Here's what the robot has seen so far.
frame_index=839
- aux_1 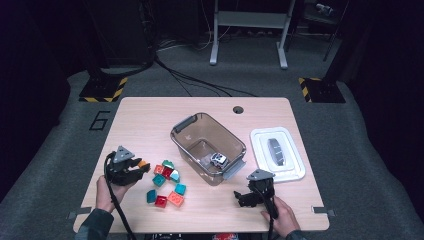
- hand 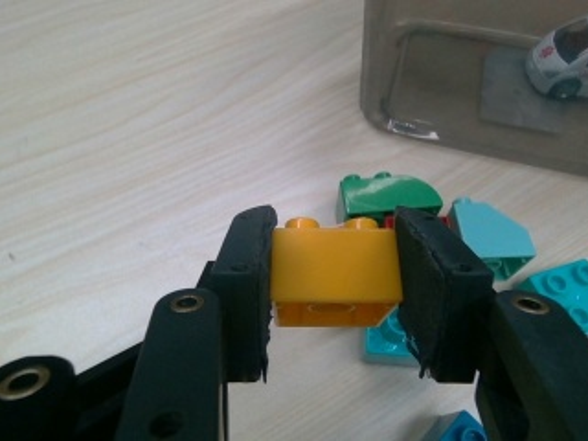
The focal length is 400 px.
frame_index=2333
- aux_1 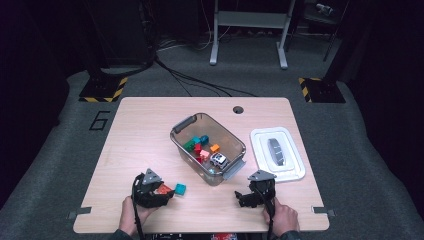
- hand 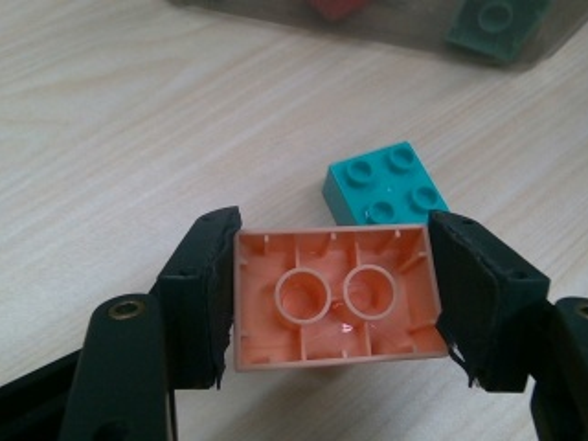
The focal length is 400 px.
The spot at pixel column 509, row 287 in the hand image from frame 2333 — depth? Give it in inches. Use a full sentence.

The depth of the spot at pixel column 509, row 287 in the hand image from frame 2333 is 2.6 inches.

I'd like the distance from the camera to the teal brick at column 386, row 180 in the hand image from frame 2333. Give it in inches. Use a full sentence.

Seen from the camera, the teal brick at column 386, row 180 in the hand image from frame 2333 lies at a depth of 5.3 inches.

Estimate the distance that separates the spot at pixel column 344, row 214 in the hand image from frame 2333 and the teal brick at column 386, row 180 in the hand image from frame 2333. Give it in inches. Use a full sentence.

Going straight from the spot at pixel column 344, row 214 in the hand image from frame 2333 to the teal brick at column 386, row 180 in the hand image from frame 2333 covers 0.7 inches.

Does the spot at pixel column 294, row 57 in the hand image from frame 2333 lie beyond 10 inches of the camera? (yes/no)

No.

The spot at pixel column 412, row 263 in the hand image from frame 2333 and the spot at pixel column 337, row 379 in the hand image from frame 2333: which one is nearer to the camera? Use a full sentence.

Looking at the spot at pixel column 412, row 263 in the hand image from frame 2333 and the spot at pixel column 337, row 379 in the hand image from frame 2333, what sits nearer the lens is the spot at pixel column 412, row 263 in the hand image from frame 2333.

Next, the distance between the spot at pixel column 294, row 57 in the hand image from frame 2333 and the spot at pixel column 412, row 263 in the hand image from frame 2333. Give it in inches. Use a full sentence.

The direct distance between the spot at pixel column 294, row 57 in the hand image from frame 2333 and the spot at pixel column 412, row 263 in the hand image from frame 2333 works out to 5.0 inches.

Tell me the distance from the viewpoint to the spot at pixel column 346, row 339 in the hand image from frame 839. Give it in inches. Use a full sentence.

Looking through the camera, the spot at pixel column 346, row 339 in the hand image from frame 839 is about 7.5 inches away.

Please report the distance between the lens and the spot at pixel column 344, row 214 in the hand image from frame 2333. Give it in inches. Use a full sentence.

The camera is separated from the spot at pixel column 344, row 214 in the hand image from frame 2333 by 5.4 inches.

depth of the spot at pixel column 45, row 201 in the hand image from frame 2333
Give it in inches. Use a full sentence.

As far as I can tell, the spot at pixel column 45, row 201 in the hand image from frame 2333 is 5.7 inches from the camera.

